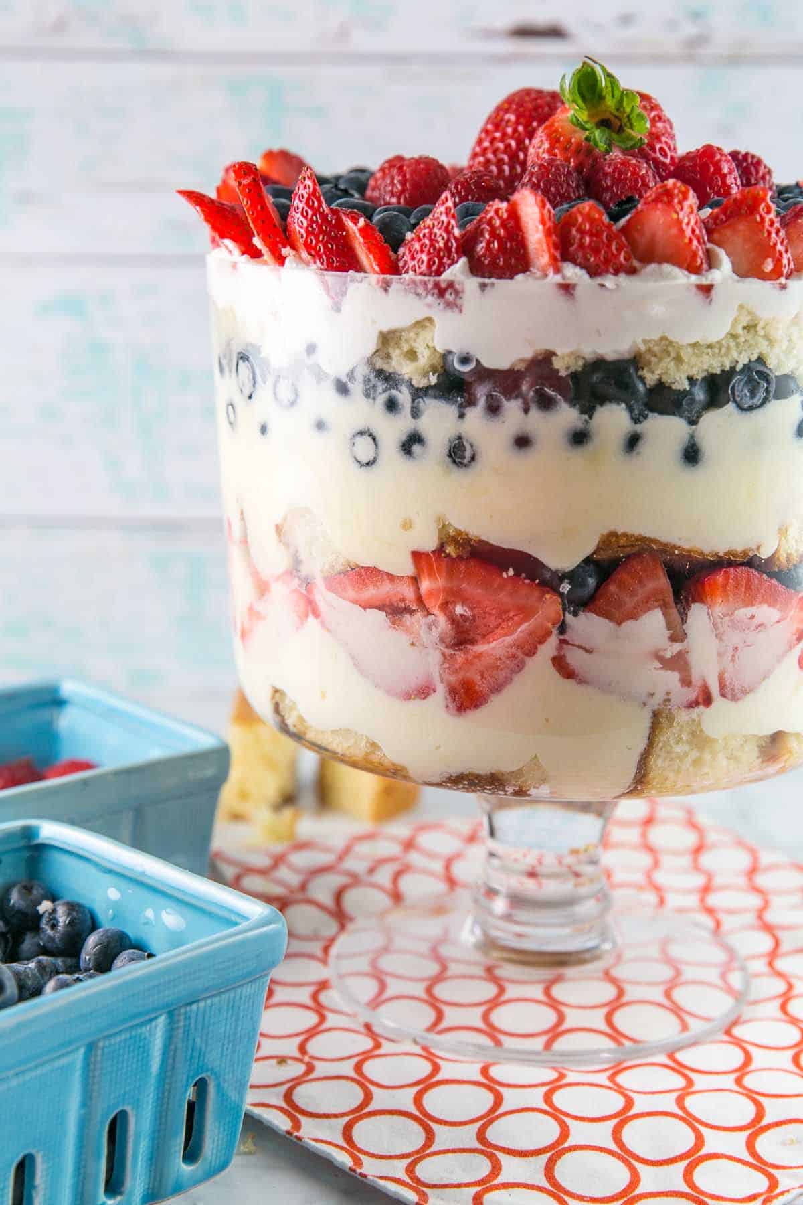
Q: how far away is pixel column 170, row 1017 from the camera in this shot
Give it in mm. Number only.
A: 548
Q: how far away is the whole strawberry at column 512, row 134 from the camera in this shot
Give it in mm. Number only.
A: 658
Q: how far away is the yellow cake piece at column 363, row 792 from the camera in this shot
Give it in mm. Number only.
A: 828
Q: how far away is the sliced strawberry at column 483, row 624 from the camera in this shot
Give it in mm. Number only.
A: 594
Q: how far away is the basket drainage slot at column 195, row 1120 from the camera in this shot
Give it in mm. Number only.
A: 567
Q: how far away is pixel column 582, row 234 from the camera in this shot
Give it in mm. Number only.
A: 568
